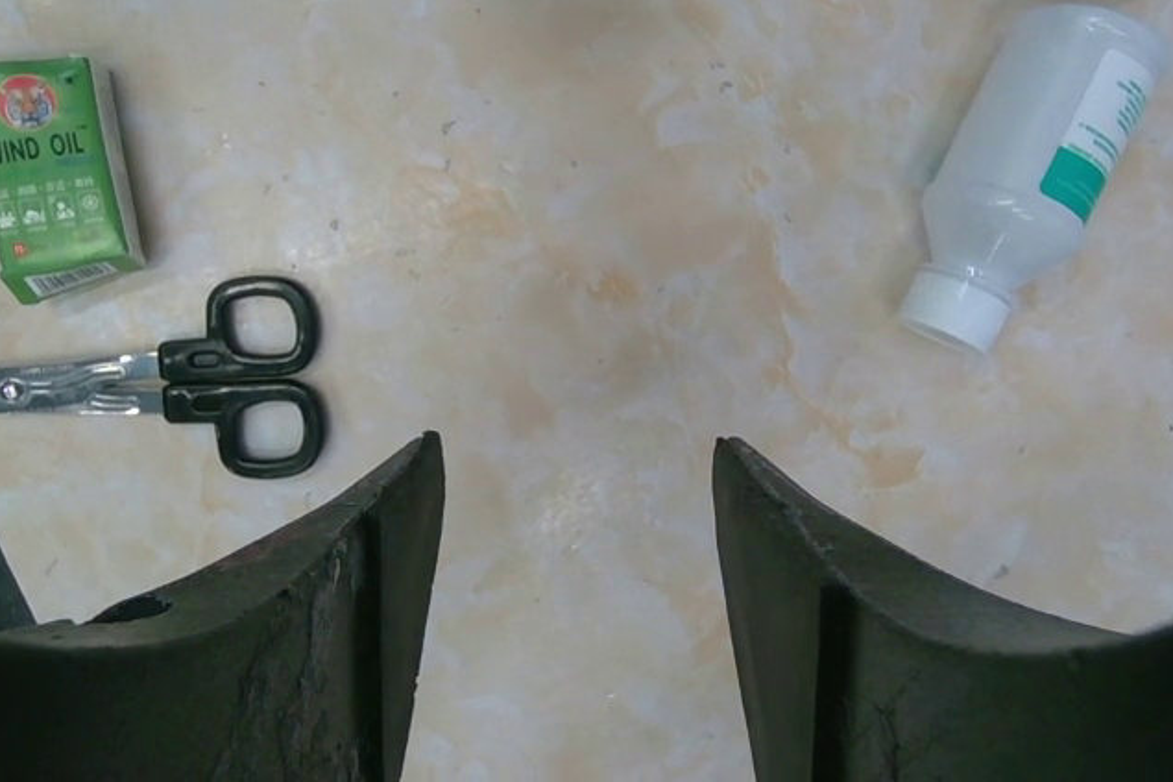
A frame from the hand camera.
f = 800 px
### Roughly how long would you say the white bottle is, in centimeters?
10.1 cm

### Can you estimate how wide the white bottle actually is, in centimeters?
4.2 cm

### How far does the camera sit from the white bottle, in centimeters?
21.9 cm

